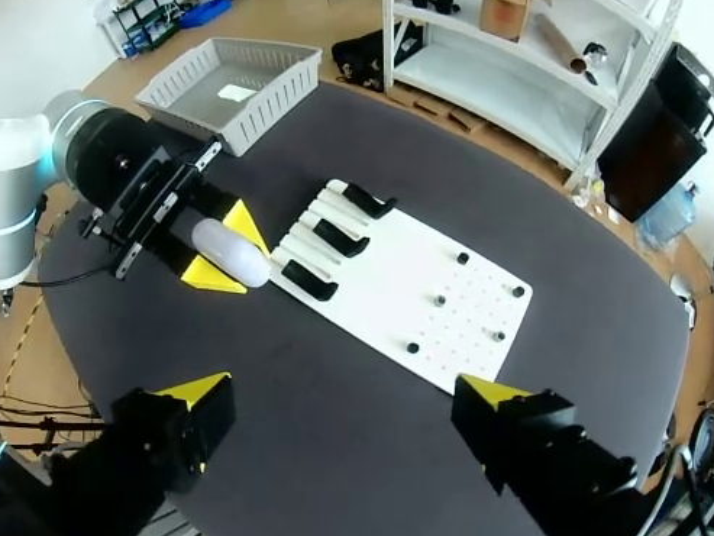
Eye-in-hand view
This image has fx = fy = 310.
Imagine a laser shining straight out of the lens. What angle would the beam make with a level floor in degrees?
68°
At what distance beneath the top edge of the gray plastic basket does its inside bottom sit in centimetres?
7.4cm
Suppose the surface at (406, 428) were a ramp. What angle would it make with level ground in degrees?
0°
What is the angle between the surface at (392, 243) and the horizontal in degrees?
0°
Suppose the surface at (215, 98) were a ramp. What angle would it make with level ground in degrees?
1°
